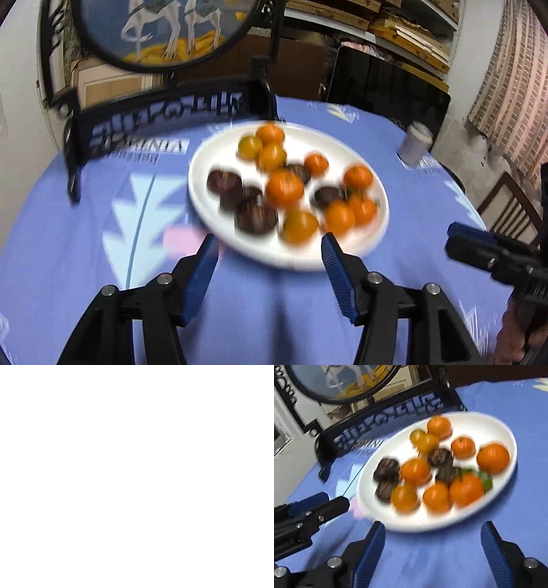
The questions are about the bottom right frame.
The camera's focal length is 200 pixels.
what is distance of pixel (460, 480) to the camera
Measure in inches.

8.8 inches

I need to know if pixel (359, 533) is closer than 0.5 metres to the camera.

yes

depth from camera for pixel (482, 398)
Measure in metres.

0.435 metres

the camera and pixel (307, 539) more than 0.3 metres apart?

no

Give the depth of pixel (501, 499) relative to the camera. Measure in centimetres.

22.7 centimetres

